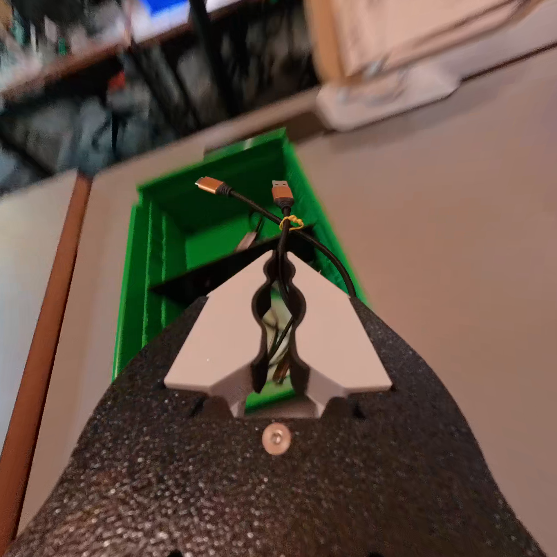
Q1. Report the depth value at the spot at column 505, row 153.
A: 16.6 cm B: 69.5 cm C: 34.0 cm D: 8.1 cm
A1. C

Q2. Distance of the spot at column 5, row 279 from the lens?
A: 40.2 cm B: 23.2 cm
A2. A

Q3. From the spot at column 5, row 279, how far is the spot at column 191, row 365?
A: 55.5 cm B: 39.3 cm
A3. A

